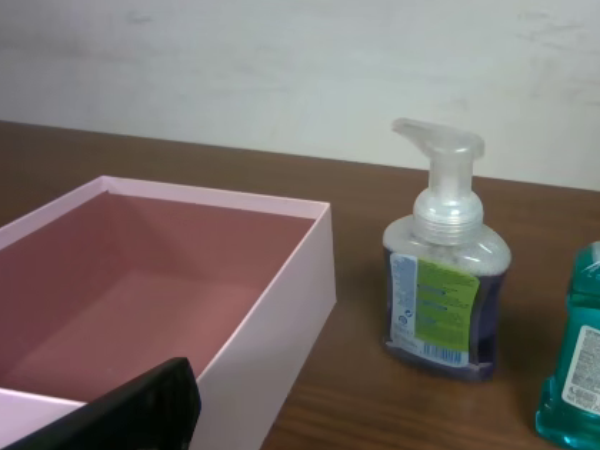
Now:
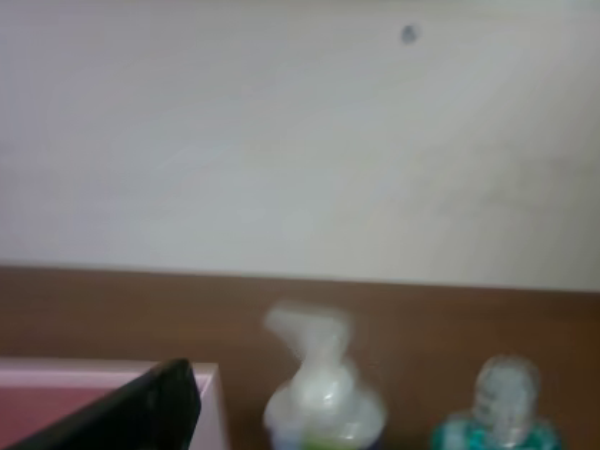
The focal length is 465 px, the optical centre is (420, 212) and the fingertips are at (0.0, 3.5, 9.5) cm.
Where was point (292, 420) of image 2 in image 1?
[413, 236]
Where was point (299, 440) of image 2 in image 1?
[419, 258]
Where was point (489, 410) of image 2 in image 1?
out of view
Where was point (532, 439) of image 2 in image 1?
out of view
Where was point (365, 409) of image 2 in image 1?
[492, 240]
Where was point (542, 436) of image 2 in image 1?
out of view
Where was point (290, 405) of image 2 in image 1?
[412, 218]
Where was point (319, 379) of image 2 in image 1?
[447, 192]
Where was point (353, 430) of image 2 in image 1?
[481, 253]
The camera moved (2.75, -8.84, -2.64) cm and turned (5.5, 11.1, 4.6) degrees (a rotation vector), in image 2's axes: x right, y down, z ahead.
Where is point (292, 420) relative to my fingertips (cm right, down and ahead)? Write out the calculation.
Same point in image 1: (413, 236)
Lens distortion: small
Corrected for the turn = (413, 236) rotated by (-5.5, -11.1, -4.6) degrees = (325, 286)
Parallax in y = 286 - 420 = -134 px
Pixels from centre = 286 - 212 = 74 px
Depth = (focal length × move down - pixels from centre × move ahead) / parallax = (465 × (-8.84) - 74 × (-2.64)) / (-134) = (-4110.6 - (-195.36)) / (-134) = -3915.24 / (-134) = 29.2 cm
Right of the camera = (x - centre x) × depth / focal length = (292 - 420) × 29.2 / 465 = -8.0 cm
Down from the camera = (y - centre y) × depth / focal length = (420 - 212) × 29.2 / 465 = 13.1 cm
From the fingertips = (right, down, depth) - fingertips = (-8.0, 13.1, 29.2) - (0.0, 3.5, 9.5) = (-8.0, 9.6, 19.7) cm
Between the fingers? no
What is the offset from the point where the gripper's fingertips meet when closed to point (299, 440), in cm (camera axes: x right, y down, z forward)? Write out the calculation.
Same point in image 1: (419, 258)
Lens distortion: small
Corrected for the turn = (419, 258) rotated by (-5.5, -11.1, -4.6) degrees = (333, 309)
Parallax in y = 309 - 440 = -131 px
Pixels from centre = 309 - 212 = 97 px
Depth = (focal length × move down - pixels from centre × move ahead) / parallax = (465 × (-8.84) - 97 × (-2.64)) / (-131) = (-4110.6 - (-256.08)) / (-131) = -3854.52 / (-131) = 29.4 cm
Right of the camera = (x - centre x) × depth / focal length = (299 - 420) × 29.4 / 465 = -7.7 cm
Down from the camera = (y - centre y) × depth / focal length = (440 - 212) × 29.4 / 465 = 14.4 cm
From the fingertips = (right, down, depth) - fingertips = (-7.7, 14.4, 29.4) - (0.0, 3.5, 9.5) = (-7.7, 10.9, 19.9) cm
Between the fingers? no
